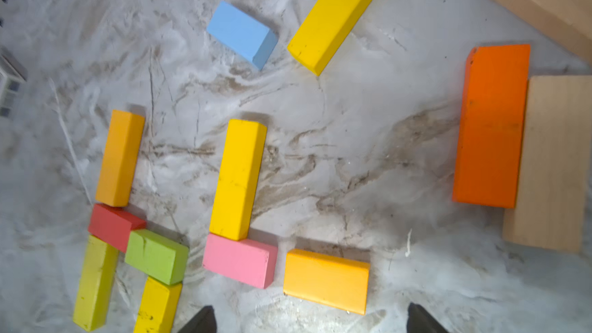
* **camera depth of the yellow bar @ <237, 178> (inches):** 7.3
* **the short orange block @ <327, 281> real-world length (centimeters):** 5.9
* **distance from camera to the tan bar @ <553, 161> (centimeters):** 12.5
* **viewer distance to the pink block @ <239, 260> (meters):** 0.180
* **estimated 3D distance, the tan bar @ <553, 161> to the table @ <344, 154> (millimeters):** 119
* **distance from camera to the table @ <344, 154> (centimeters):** 17.5
